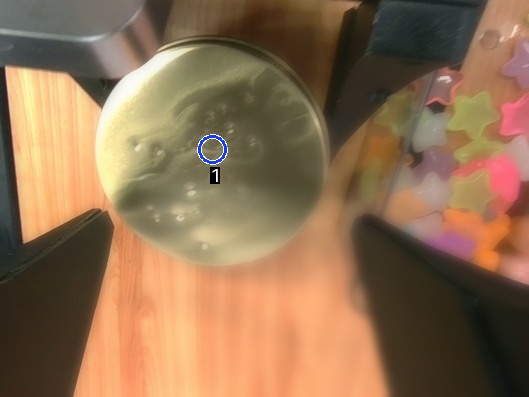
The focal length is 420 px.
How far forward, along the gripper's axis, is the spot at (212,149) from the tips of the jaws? 0.016 metres
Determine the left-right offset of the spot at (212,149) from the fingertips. left: 0.006 metres
